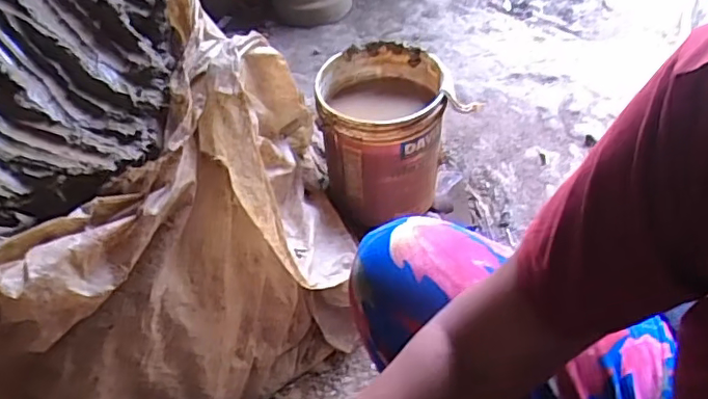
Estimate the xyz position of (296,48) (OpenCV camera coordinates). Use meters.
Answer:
(-0.116, -0.304, 1.193)

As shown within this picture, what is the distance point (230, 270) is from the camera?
608mm

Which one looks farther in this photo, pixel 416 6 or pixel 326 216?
pixel 416 6

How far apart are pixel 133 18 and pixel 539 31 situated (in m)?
0.907

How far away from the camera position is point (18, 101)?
491mm

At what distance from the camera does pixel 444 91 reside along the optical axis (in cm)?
72.3

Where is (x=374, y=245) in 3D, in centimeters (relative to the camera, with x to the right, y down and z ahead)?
(1.5, 3.5, 45.3)

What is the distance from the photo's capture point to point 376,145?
73.1cm

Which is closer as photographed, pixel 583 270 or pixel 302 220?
pixel 583 270

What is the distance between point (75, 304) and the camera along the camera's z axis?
430mm

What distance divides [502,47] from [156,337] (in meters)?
0.872

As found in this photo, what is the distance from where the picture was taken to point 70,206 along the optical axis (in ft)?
1.524

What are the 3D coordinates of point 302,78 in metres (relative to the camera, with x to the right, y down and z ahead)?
(-0.095, -0.223, 1.090)

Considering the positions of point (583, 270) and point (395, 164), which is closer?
point (583, 270)

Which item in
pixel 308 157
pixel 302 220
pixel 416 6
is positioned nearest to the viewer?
pixel 302 220

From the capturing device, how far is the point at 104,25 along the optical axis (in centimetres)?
53.3

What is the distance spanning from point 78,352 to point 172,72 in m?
0.251

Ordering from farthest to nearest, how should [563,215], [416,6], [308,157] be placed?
[416,6], [308,157], [563,215]

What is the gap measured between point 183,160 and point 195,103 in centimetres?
4.8

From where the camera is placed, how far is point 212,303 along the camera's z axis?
58.9cm

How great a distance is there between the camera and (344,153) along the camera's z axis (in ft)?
2.508

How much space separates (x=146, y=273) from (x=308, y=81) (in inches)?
25.70

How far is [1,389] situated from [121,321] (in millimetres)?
98
